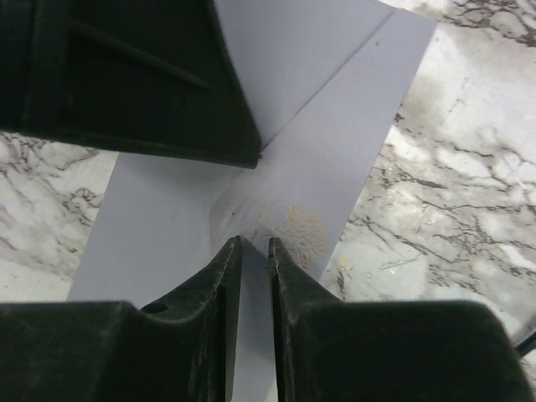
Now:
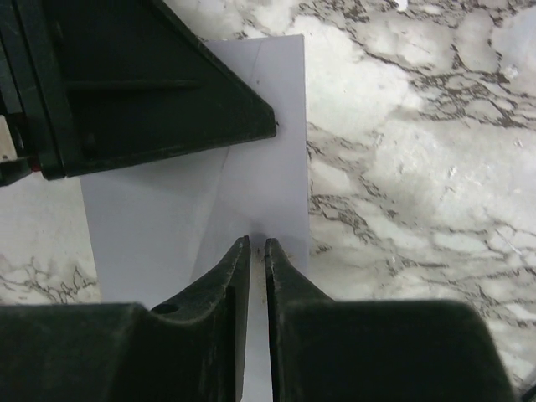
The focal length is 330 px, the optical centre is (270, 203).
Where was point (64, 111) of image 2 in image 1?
moved
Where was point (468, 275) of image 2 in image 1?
[466, 203]
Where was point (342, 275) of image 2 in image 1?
[331, 177]
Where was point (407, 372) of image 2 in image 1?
on the gripper
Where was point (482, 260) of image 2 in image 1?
[484, 188]
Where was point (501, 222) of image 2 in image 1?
[509, 148]
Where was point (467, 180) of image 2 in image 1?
[481, 95]
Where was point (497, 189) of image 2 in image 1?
[509, 111]
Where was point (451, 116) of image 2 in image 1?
[475, 25]
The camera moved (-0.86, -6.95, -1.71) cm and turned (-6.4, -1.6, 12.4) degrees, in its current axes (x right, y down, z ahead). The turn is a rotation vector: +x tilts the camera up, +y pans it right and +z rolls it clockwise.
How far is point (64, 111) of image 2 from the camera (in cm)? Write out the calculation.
In image 1: it moved, so can't triangulate
Estimated depth ≈ 8.5 cm
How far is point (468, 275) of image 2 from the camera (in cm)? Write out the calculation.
In image 1: (466, 203)
Lens distortion: small
Corrected for the turn = (466, 203) rotated by (6.4, 1.6, -12.4) degrees = (473, 121)
Shift in y = 121 - 275 = -154 px
Pixels from centre = 121 - 203 = -82 px
Depth = (focal length * move down - pixels from centre * move ahead) / shift = (330 * (-6.95) - (-82) * (-1.71)) / (-154) = (-2293.5 - 140.22) / (-154) = -2433.72 / (-154) = 15.8 cm
